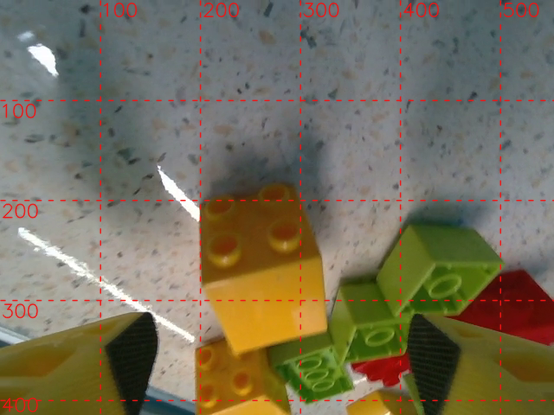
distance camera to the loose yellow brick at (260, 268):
9 centimetres
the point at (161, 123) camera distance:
9 centimetres
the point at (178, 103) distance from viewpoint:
9 centimetres
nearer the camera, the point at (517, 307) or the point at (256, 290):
the point at (256, 290)
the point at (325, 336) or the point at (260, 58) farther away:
the point at (325, 336)
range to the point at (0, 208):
9 centimetres
